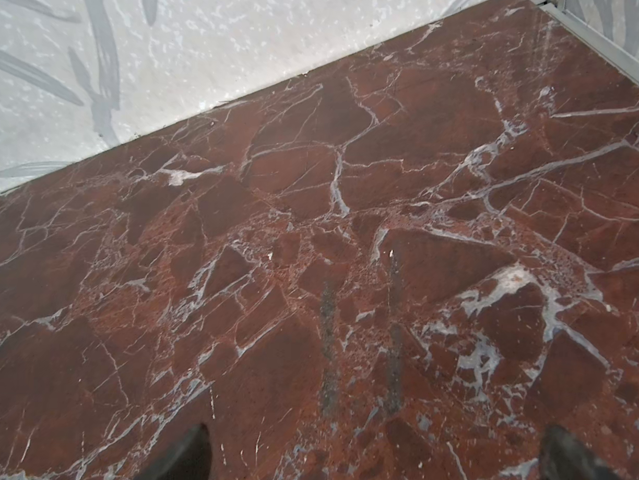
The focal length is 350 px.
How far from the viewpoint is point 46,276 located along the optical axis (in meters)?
0.39

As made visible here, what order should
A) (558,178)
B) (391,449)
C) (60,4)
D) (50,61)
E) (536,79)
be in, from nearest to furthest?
(391,449) < (558,178) < (536,79) < (60,4) < (50,61)

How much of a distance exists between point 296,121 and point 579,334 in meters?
0.32

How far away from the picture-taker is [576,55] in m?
0.30

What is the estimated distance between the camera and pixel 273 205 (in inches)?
13.08

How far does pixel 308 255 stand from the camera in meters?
0.29

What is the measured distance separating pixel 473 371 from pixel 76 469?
10.48 inches

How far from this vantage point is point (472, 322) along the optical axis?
0.702ft

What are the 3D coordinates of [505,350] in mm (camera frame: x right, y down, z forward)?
(112, 63, 199)

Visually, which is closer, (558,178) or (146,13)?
(558,178)

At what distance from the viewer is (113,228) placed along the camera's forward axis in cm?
39.2

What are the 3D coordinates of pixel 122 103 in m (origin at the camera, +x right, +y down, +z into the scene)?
(-0.243, -0.161, 0.486)

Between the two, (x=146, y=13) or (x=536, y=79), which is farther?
(x=146, y=13)

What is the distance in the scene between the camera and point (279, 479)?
0.21 meters

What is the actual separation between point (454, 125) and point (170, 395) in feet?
1.00

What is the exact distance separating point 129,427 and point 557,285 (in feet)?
0.98

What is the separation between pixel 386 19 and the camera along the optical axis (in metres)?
0.44

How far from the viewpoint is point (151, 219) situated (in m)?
0.38

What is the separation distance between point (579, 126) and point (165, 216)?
38.4 cm

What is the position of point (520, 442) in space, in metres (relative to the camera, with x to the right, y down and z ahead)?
(0.107, 0.100, 0.173)

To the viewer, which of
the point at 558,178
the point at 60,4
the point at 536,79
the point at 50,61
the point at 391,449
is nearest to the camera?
the point at 391,449

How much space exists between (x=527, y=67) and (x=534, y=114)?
6.5 cm

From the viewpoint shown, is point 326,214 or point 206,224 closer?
point 326,214
